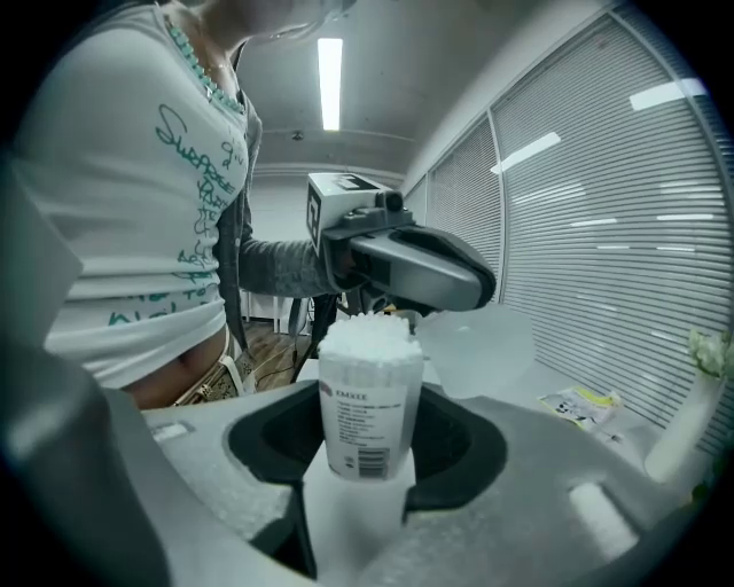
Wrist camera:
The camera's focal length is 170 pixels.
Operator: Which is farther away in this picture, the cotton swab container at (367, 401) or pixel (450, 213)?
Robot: Between pixel (450, 213) and the cotton swab container at (367, 401), the one that lies farther from the camera is pixel (450, 213).
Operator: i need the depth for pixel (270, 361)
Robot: Looking through the camera, pixel (270, 361) is about 1785 millimetres away.
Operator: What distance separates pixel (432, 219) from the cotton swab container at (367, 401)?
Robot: In the real scene, pixel (432, 219) and the cotton swab container at (367, 401) are separated by 2056 millimetres, point to point.
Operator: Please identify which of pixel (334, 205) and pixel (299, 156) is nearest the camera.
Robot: Of pixel (334, 205) and pixel (299, 156), nearest the camera position is pixel (334, 205).
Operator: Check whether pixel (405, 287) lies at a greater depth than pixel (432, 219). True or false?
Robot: false
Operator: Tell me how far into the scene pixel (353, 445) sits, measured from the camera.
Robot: The estimated depth of pixel (353, 445) from the camera is 64 millimetres.
